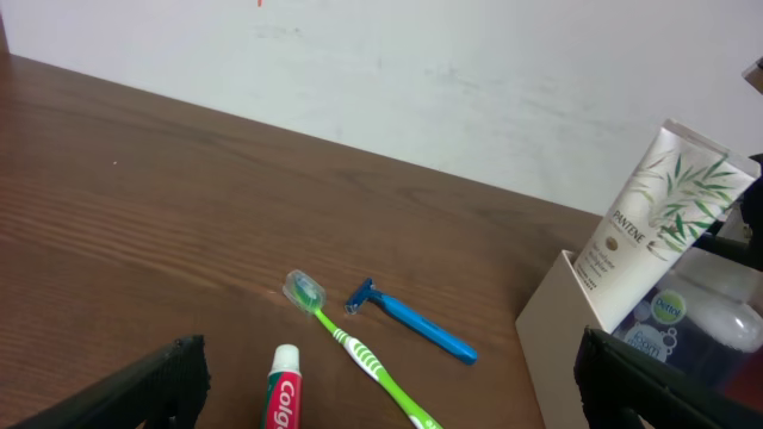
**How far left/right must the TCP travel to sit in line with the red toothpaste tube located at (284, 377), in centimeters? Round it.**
Looks like 6 centimeters left.

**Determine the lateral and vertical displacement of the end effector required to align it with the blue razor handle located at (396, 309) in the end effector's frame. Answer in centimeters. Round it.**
It's 1 centimeter right and 14 centimeters down.

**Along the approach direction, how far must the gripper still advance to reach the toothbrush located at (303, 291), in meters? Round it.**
About 0.18 meters along the axis.

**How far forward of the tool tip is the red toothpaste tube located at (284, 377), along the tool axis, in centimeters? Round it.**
About 10 centimeters along the axis.

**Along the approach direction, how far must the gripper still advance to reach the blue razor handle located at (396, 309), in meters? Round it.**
Around 0.19 meters forward.

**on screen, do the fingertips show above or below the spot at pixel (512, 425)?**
In the photo, the fingertips are above the spot at pixel (512, 425).

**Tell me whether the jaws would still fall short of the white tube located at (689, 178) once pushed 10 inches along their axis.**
No.

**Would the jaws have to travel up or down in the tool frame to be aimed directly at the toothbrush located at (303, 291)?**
It's down in the gripper's frame.

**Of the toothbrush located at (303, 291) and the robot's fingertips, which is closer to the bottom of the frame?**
The robot's fingertips are closer to the bottom edge than the toothbrush located at (303, 291).

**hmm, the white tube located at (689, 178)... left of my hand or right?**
Right, as far as I can tell.

